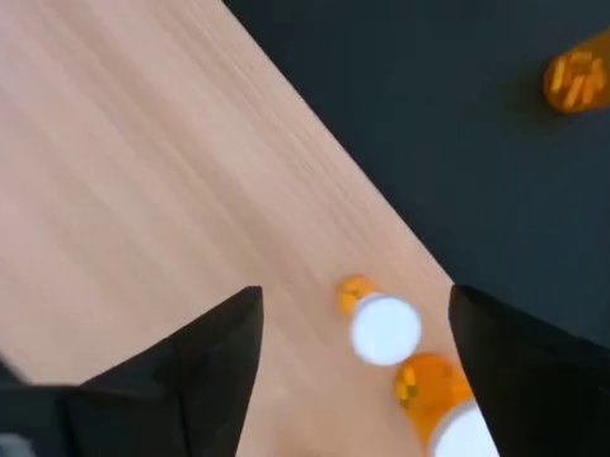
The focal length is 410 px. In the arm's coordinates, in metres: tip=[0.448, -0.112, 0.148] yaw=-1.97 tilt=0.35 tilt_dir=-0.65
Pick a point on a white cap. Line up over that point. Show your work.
White cap: pixel (385, 325)
Where the gripper would land: (320, 262)
Gap right in the picture ≈ 0.019 m
Gap up in the picture ≈ -0.018 m
Picture right, in the arm's axes = (cos(yaw), sin(yaw)) = (cos(-1.97), sin(-1.97)) = (-0.389, -0.921)
Picture up, in the arm's axes = (-sin(yaw), cos(yaw)) = (0.921, -0.389)
Move = gap right × picture right + gap up × picture up = 0.019 × (-0.389, -0.921) + (-0.018) × (0.921, -0.389) = (-0.024, -0.010) m
Target = tip + move = (0.448, -0.112) + (-0.024, -0.010) = (0.424, -0.122) m
Length of the move = √((-0.024)² + (-0.010)²) = 0.026 m
Already lined up (within 0.02 m)? 0.026 ≥ 0.02, so no
